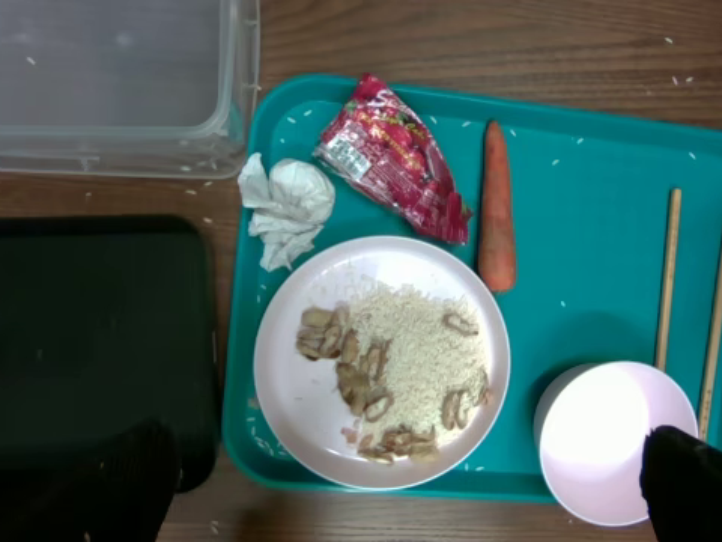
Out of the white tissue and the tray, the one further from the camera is the tray.
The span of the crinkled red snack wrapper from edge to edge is 6 centimeters.
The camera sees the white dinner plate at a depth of 36 centimeters.
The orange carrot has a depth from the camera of 36 centimeters.
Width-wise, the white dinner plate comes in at 19 centimeters.
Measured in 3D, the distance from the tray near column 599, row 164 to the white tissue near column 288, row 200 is 24 centimeters.
